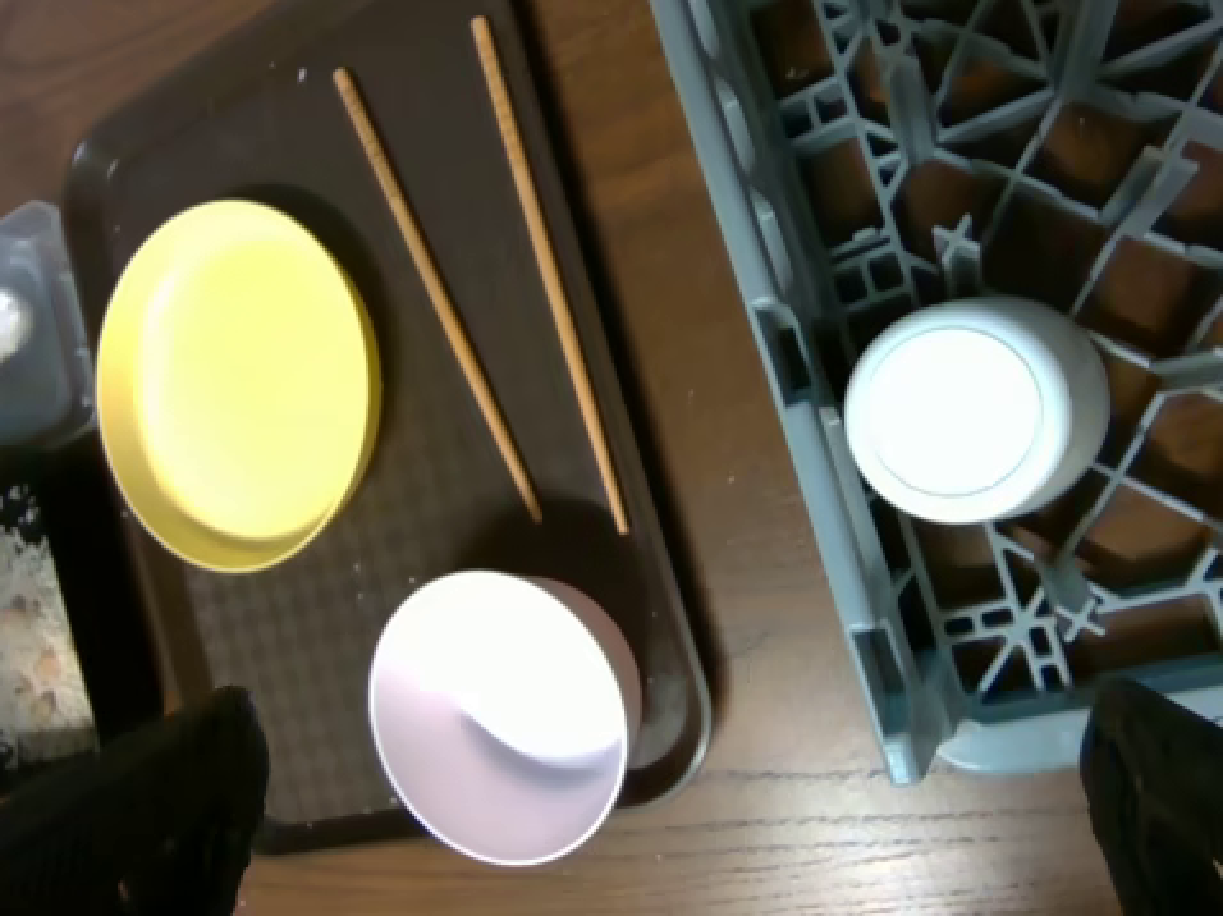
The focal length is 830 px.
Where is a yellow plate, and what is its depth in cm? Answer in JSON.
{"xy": [236, 354], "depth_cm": 43.2}
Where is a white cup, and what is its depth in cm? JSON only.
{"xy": [981, 382], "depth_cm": 20.9}
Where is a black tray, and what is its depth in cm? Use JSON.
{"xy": [236, 131], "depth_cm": 42.8}
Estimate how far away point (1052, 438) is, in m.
0.205
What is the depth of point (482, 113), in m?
0.374
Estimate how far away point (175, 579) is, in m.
0.458
